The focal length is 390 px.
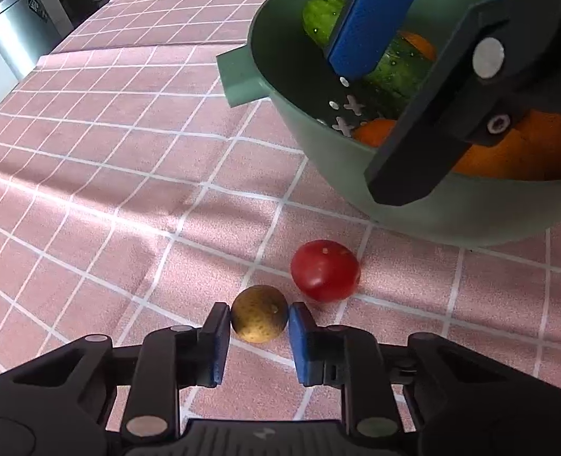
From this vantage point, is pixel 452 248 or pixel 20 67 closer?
pixel 452 248

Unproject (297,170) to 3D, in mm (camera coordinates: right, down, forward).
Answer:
(9, -32, 218)

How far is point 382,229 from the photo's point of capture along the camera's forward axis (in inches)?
7.36

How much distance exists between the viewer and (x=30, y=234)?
23.4cm

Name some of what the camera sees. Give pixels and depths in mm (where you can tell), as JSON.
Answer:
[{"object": "red cherry tomato", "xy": [325, 270], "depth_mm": 158}, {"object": "green colander bowl", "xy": [278, 78]}, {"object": "cucumber", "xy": [399, 65], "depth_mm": 166}, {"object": "small yellow-brown round fruit", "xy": [259, 314], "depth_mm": 145}, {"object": "pink checked tablecloth", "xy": [93, 194], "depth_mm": 235}]

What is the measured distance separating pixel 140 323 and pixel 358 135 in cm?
13.7

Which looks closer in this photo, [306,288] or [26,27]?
[306,288]

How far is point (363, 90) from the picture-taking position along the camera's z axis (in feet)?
0.597

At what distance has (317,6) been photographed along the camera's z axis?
0.183m

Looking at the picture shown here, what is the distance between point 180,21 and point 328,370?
1.261 ft

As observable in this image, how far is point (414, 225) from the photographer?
14.2 cm

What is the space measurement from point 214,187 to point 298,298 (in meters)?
0.084

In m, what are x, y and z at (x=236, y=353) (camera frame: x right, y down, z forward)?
(-0.019, 0.055, 0.167)

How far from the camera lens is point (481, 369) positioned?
7.7cm

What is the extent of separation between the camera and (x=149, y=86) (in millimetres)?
300

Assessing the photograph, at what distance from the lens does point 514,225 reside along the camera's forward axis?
11.8cm

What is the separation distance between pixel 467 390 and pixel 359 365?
0.088 feet
